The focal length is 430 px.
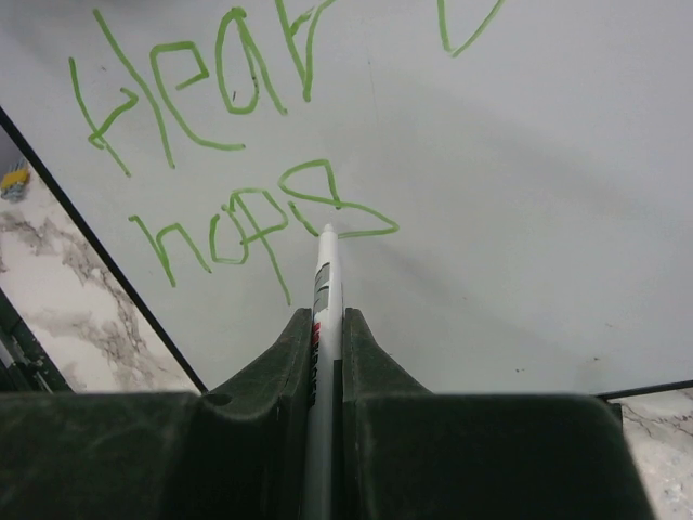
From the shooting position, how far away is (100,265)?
43.6 cm

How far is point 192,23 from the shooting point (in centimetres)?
14.5

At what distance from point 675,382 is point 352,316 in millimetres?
219

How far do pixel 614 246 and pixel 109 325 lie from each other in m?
0.418

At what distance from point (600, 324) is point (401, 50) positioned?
16.7cm

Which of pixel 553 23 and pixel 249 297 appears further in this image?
pixel 249 297

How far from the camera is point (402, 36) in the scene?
143mm

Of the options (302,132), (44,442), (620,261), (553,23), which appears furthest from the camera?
(620,261)

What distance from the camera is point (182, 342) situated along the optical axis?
0.245m

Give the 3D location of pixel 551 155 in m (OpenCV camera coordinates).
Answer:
(0.078, -0.041, 0.163)

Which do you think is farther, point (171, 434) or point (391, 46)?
point (391, 46)

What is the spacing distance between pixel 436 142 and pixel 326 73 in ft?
0.160

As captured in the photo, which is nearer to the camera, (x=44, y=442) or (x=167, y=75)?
(x=44, y=442)

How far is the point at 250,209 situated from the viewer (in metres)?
0.189

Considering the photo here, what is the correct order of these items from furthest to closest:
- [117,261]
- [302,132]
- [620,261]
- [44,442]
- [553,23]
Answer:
1. [117,261]
2. [620,261]
3. [302,132]
4. [553,23]
5. [44,442]

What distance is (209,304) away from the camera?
0.741ft

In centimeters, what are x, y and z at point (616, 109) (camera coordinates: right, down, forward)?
(9.6, -5.5, 15.2)

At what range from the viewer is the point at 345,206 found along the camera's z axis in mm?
184

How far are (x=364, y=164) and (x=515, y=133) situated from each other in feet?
0.193

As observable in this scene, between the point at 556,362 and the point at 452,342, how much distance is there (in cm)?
6.0

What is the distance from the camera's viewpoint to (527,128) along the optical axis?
158mm

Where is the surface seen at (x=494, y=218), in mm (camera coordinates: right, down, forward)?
(62, -19, 182)

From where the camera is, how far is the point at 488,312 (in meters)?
0.215
